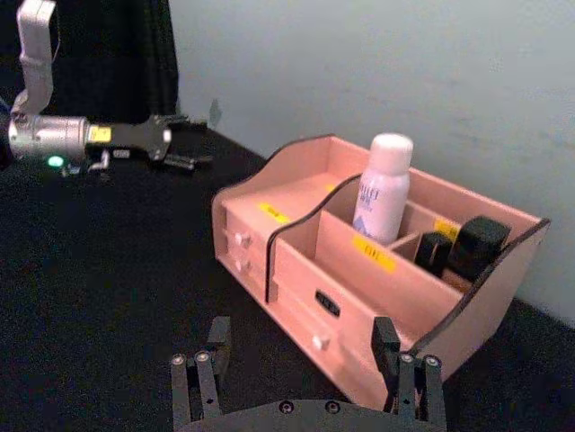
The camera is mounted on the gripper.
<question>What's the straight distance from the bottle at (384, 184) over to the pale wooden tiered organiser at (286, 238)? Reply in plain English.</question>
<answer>About 0.109 m apart.</answer>
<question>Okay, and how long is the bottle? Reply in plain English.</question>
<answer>That's around 0.096 m.</answer>
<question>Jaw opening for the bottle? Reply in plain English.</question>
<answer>I'd estimate 0.042 m.</answer>
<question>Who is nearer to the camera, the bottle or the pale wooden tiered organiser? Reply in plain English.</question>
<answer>The bottle is closest.</answer>
